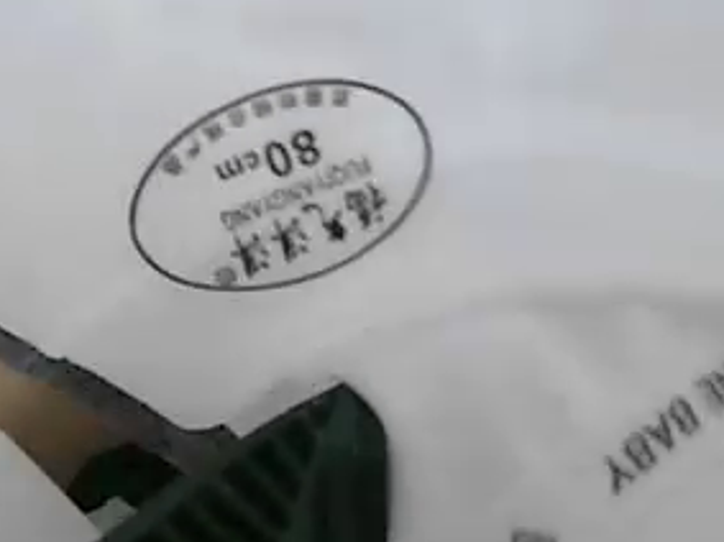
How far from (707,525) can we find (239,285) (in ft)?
0.224

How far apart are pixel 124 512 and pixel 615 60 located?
3.82 inches

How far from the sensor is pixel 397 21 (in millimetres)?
146

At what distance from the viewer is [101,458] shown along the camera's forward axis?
184 millimetres

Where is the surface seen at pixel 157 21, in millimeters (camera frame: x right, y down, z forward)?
(-26, -32, 148)

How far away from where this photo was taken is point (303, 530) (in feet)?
0.365

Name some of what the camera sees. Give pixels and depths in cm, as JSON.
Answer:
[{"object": "round size stamp", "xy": [280, 187], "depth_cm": 15.4}]

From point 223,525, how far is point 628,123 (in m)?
0.074

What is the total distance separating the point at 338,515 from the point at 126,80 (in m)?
0.065

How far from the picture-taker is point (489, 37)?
0.146m

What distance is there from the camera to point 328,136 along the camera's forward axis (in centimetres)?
15.2

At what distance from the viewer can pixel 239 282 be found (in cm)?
15.8

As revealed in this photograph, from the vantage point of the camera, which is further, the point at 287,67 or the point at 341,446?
the point at 287,67

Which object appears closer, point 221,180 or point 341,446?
point 341,446

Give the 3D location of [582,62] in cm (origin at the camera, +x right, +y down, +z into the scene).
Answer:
(2.8, -2.7, 14.7)

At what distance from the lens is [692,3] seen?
143mm

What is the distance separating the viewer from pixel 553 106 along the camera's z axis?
0.146m
